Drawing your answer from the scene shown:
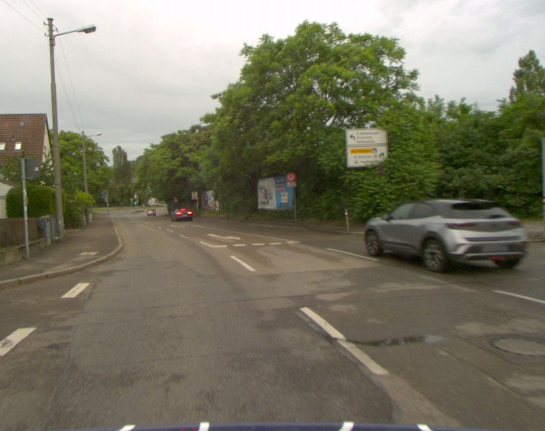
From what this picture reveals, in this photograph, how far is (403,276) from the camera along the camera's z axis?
31.0ft

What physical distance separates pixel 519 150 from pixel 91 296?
74.7ft

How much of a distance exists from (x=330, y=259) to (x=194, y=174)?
45.6m

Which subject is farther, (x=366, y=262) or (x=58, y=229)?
(x=58, y=229)

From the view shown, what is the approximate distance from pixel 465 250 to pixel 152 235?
60.6 feet

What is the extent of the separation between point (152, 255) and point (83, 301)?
684 centimetres

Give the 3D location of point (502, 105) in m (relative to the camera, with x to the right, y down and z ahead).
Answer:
(15.41, -7.63, 32.37)

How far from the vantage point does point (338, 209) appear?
2401cm

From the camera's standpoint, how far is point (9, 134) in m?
38.4

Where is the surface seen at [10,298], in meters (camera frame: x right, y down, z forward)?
(-5.09, 1.62, 7.50)

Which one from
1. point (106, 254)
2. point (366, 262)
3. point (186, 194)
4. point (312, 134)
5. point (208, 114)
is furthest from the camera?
point (186, 194)

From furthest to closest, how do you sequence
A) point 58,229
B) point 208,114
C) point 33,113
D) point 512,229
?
point 33,113, point 208,114, point 58,229, point 512,229

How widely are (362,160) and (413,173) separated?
2361 mm

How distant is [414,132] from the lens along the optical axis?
21.6 m

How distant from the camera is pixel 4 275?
9.25m

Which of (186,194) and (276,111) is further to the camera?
(186,194)

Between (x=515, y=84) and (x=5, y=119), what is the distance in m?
49.2

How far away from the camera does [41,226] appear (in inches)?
558

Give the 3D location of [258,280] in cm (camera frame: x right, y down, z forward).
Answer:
(-39, 139, 917)

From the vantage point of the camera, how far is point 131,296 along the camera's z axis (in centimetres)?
780

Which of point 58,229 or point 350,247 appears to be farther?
point 58,229

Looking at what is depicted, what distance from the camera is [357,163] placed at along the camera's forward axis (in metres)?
21.3

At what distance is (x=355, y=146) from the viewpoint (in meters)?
21.3
